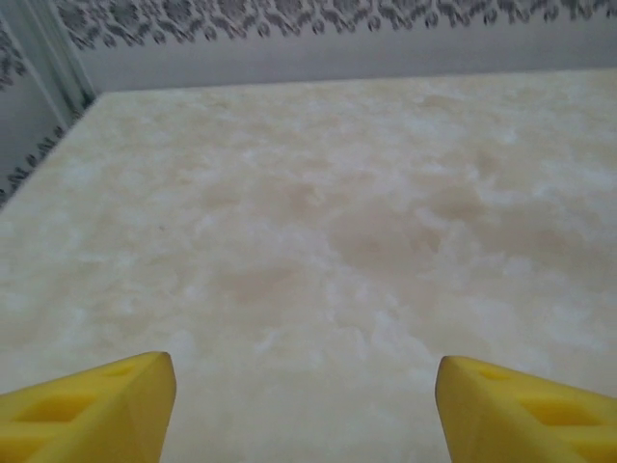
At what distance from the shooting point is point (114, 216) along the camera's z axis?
0.935ft

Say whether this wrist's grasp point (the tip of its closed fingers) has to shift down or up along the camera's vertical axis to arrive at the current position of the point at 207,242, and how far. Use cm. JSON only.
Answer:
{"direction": "up", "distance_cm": 2.9}

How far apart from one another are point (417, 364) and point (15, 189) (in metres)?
0.433

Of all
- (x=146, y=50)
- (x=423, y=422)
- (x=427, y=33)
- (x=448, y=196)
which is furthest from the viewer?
(x=146, y=50)

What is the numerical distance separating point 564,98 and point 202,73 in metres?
0.382

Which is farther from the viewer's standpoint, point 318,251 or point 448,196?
point 448,196

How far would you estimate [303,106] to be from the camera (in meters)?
0.375

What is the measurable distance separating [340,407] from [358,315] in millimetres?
50

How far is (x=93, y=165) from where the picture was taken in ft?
1.098

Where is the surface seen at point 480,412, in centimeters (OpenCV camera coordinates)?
(3.4, 3.4, 7.2)

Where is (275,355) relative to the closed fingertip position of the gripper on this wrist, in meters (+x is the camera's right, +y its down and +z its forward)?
(-0.015, 0.029, 0.104)

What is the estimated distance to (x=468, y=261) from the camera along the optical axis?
0.230m

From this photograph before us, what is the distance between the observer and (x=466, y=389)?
7.8 centimetres

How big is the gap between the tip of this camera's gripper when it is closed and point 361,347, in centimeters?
11.0

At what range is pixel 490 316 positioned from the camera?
0.667ft

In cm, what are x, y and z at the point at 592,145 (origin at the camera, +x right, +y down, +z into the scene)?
(23.1, -7.1, 29.8)

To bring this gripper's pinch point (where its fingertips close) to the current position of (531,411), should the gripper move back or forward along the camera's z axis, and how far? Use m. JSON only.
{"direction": "back", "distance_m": 0.024}

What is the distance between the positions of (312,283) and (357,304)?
1.17 inches

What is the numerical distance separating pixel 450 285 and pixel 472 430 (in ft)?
0.503

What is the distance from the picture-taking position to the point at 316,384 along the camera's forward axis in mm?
186

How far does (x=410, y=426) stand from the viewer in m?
0.169

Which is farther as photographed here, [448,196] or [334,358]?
[448,196]

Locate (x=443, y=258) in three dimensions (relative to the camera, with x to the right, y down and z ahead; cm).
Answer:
(8.7, 1.5, 23.2)

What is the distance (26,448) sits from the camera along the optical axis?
2.29 inches

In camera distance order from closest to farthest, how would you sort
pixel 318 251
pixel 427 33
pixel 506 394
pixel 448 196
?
pixel 506 394
pixel 318 251
pixel 448 196
pixel 427 33

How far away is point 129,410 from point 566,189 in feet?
0.987
